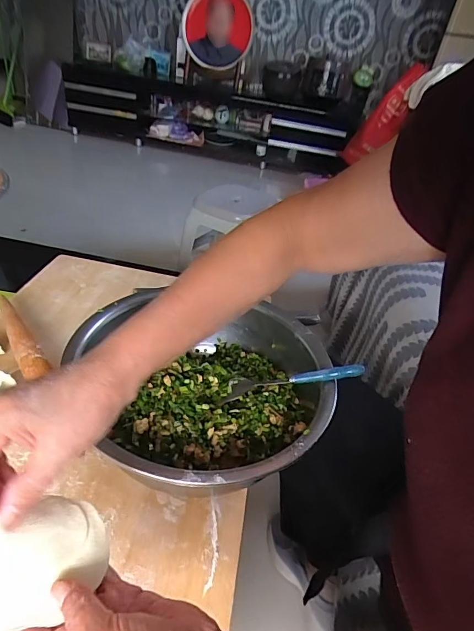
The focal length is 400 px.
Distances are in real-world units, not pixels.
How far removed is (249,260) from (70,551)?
0.249 meters

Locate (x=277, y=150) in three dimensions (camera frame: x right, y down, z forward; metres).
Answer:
(0.260, -1.058, 2.548)

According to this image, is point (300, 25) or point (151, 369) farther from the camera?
point (300, 25)

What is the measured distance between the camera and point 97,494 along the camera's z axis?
15.53 inches

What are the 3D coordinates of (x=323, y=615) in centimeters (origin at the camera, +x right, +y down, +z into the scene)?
(13.6, 47.3, 62.7)

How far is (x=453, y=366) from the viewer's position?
233 mm

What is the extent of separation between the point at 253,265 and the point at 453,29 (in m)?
2.097

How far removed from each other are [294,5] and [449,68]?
789 millimetres

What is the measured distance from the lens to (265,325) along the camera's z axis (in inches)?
21.13

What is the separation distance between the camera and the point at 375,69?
7.100 feet

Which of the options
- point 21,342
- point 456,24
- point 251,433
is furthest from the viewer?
point 456,24

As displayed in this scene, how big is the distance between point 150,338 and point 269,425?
188 mm

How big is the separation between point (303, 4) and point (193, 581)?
2.248 meters

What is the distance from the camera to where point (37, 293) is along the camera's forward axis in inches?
25.12

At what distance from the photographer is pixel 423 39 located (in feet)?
6.841

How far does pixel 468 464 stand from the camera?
0.694 ft

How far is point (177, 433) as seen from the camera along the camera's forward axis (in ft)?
1.281

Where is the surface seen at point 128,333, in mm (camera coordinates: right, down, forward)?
(-78, 13, 286)

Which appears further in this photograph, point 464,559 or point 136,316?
point 136,316

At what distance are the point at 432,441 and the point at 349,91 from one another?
236.1 centimetres

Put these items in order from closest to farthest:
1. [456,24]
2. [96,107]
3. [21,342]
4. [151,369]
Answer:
[151,369], [21,342], [456,24], [96,107]

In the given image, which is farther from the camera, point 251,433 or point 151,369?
point 251,433

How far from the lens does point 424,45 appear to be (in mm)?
2100
